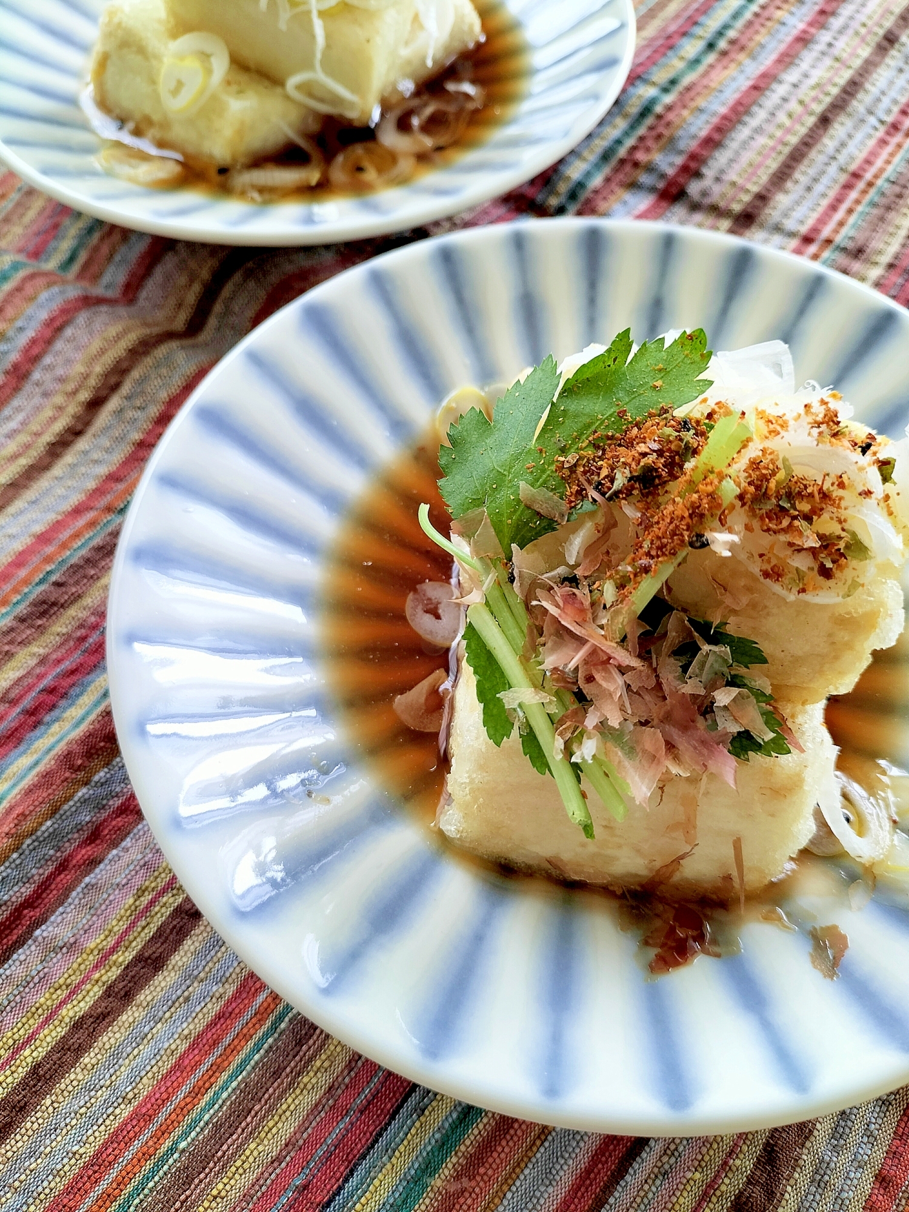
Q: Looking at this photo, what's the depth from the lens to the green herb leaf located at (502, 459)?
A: 21.7 cm
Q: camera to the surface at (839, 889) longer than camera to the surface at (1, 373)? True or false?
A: false
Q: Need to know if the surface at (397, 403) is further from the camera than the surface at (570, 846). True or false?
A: true
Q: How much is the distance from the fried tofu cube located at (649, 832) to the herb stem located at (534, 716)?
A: 2.8 cm
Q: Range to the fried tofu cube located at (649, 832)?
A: 22.2 cm
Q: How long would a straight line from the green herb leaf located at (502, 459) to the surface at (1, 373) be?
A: 12.6 cm
